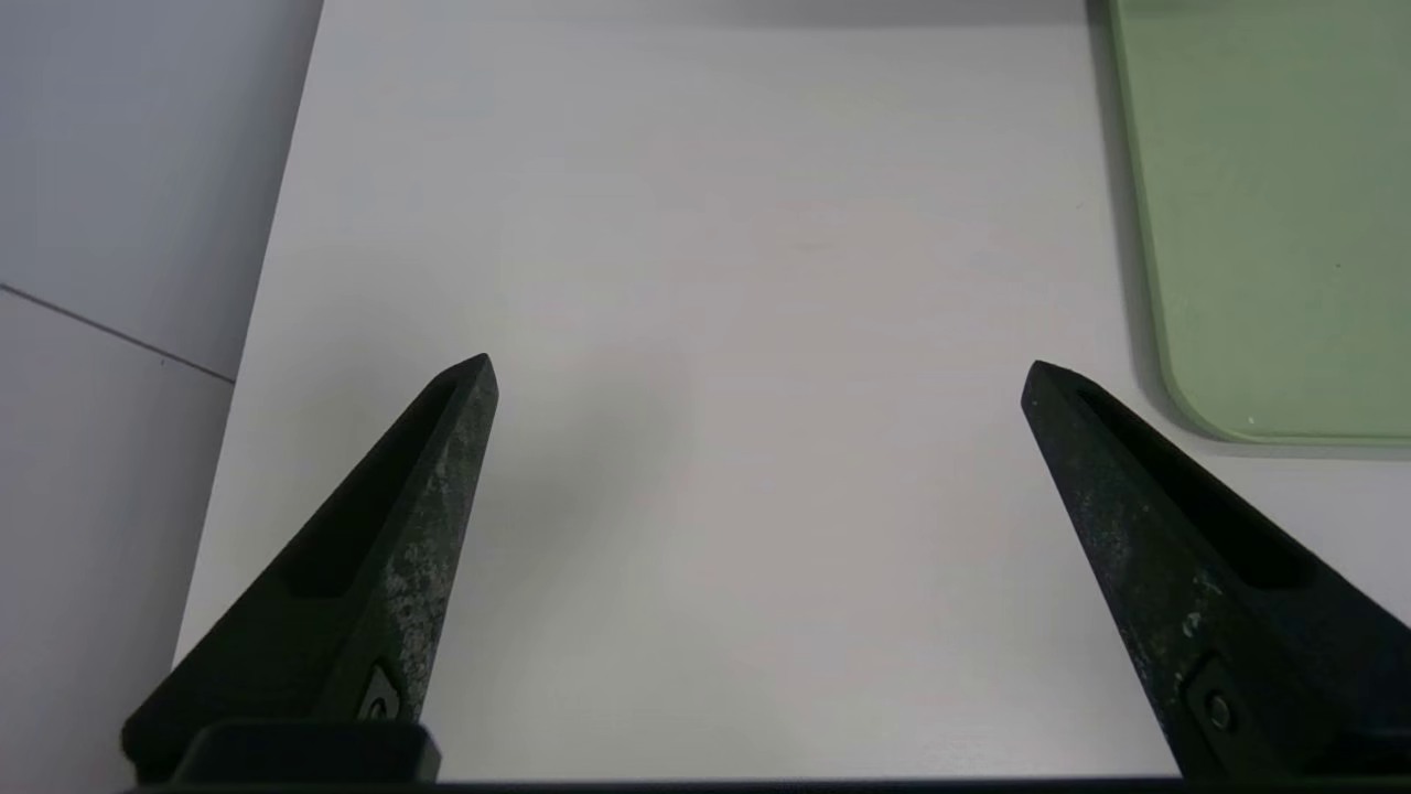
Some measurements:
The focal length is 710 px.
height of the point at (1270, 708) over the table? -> about 23cm
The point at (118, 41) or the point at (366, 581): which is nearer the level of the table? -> the point at (118, 41)
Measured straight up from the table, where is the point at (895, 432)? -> about 0cm
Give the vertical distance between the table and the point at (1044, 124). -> about 0cm
